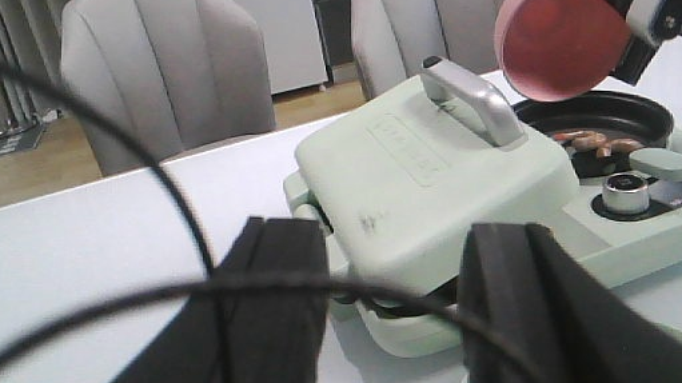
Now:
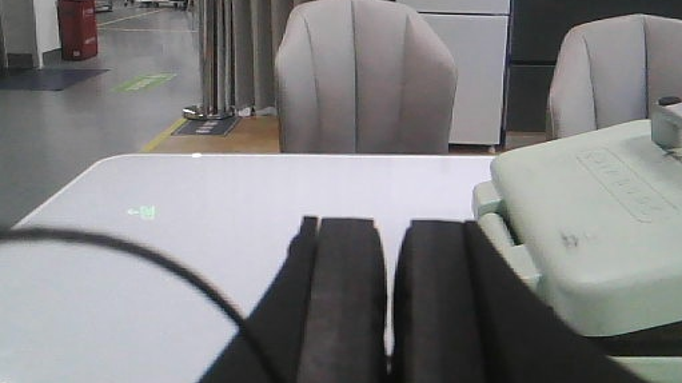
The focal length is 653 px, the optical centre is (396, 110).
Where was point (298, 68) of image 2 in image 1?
[89, 69]
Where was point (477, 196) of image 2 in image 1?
[287, 191]
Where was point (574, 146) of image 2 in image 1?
[364, 117]
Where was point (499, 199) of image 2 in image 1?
[307, 190]
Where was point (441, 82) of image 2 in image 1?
[247, 46]
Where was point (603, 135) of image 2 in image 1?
[388, 99]
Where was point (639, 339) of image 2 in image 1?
[442, 290]
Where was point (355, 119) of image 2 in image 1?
[169, 104]
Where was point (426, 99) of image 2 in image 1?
[237, 66]
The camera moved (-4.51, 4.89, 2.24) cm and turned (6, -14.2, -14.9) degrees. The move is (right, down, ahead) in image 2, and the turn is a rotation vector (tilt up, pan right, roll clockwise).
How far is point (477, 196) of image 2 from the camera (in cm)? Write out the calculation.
In image 1: (287, 191)
Lens distortion: small
Corrected for the turn = (287, 191) rotated by (-6, 14.2, 14.9) degrees = (422, 249)
Disparity in x = 422 - 477 = -55 px
Pixels from centre = 422 - 396 = 26 px
Depth = (focal length * move right - pixels from centre * move ahead) / disparity = (653 * (-4.51) - 26 * 2.24) / (-55) = (-2945.03 - 58.24) / (-55) = -3003.27 / (-55) = 54.6 cm
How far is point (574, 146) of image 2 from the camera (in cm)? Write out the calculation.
In image 1: (364, 117)
Lens distortion: small
Corrected for the turn = (364, 117) rotated by (-6, 14.2, 14.9) degrees = (516, 199)
Disparity in x = 516 - 574 = -58 px
Pixels from centre = 516 - 396 = 120 px
Depth = (focal length * move right - pixels from centre * move ahead) / disparity = (653 * (-4.51) - 120 * 2.24) / (-58) = (-2945.03 - 268.8) / (-58) = -3213.83 / (-58) = 55.4 cm
